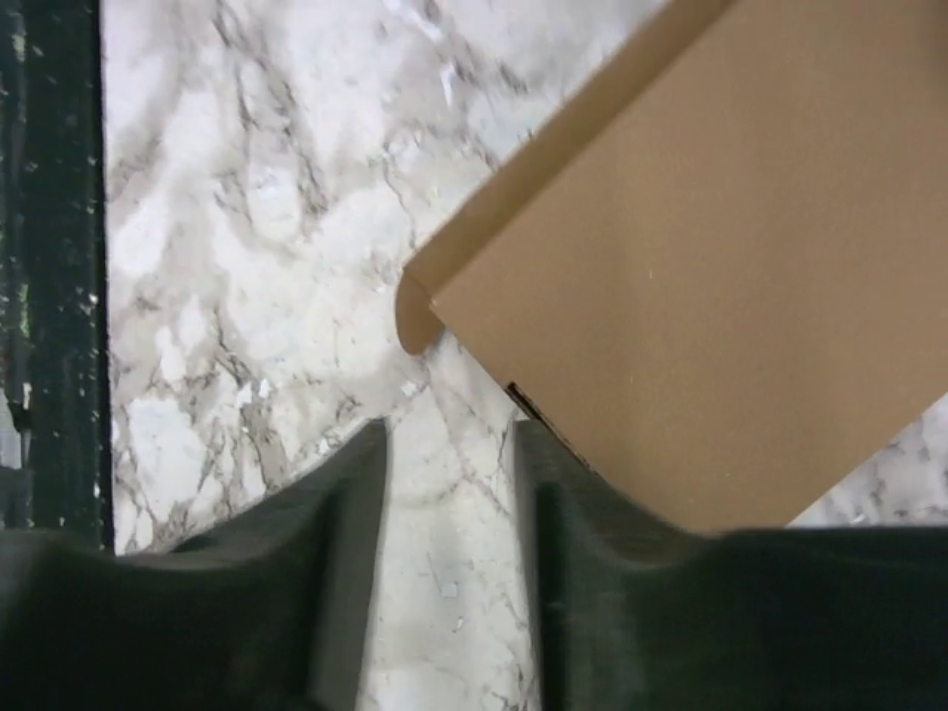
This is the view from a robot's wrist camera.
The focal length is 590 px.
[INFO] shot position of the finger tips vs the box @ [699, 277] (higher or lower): lower
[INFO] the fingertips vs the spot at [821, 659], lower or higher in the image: higher
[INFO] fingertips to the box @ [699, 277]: 10 cm
